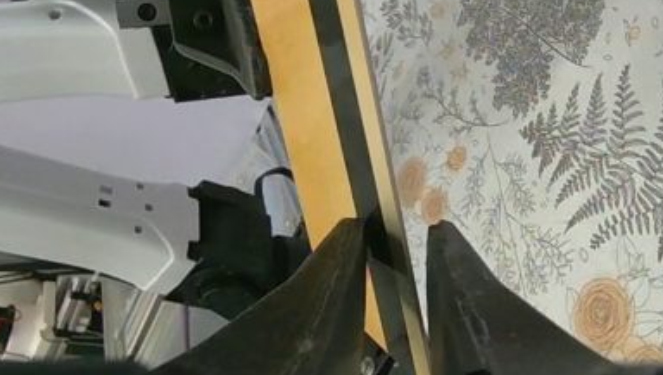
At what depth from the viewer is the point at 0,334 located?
1471 mm

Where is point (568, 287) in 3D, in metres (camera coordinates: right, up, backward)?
(0.134, -0.056, -0.413)

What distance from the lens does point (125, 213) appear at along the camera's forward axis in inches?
19.88

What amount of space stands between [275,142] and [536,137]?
0.40 m

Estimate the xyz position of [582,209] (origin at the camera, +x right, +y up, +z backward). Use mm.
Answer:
(144, -13, -416)

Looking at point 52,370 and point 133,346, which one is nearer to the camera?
point 52,370

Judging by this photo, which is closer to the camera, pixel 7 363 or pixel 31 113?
pixel 7 363

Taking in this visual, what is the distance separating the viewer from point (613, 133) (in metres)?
0.41

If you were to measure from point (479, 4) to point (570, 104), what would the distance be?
0.463 ft

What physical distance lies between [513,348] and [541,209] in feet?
1.25

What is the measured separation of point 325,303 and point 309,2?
6.9 cm

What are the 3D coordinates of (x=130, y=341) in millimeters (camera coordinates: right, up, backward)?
(-282, -216, -1108)

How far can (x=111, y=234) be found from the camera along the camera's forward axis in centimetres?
49.6

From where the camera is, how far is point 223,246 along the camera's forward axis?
21.25 inches

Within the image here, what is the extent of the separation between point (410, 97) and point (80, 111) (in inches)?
15.09

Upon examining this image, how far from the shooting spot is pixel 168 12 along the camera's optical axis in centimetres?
24.6

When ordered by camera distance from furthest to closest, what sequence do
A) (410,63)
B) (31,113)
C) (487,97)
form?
1. (31,113)
2. (410,63)
3. (487,97)

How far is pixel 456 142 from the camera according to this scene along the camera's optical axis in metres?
0.54

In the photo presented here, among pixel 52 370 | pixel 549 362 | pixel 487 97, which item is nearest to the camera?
pixel 52 370

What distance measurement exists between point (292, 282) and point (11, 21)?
0.29 metres

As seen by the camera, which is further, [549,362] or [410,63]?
[410,63]

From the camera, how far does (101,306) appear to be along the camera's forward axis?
129.6 cm

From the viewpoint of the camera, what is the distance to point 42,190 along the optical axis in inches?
18.68
